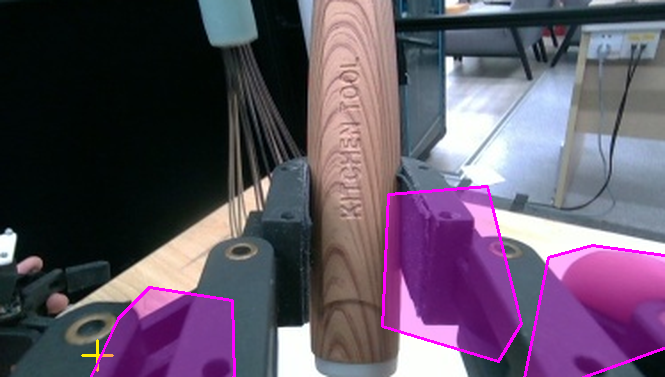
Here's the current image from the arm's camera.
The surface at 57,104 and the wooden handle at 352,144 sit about 43.6 inches from each other.
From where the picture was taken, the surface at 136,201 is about 45.7 inches away.
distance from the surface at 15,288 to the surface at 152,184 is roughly 35.9 inches
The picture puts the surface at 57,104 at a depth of 37.0 inches.
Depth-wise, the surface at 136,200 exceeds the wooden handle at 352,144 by 42.0 inches.
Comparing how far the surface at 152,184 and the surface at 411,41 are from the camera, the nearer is the surface at 152,184.
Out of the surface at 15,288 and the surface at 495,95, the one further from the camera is the surface at 495,95.
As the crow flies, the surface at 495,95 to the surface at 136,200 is 100.3 inches.
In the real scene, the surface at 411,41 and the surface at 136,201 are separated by 46.3 inches, point to point.
